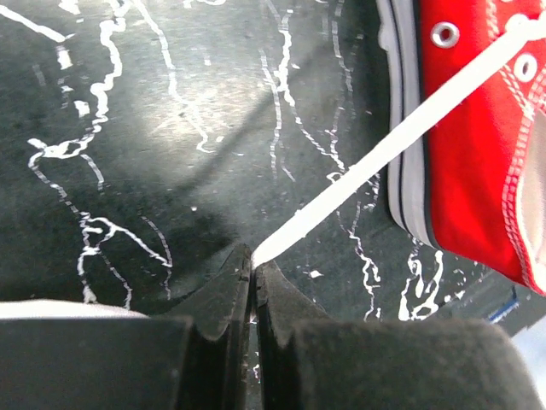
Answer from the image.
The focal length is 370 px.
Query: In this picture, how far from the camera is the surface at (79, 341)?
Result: 0.03 m
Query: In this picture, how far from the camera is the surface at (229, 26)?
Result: 0.13 m
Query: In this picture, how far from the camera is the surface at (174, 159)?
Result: 0.14 m
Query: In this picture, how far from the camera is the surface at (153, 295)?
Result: 0.15 m
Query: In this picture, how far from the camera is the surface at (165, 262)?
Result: 0.15 m
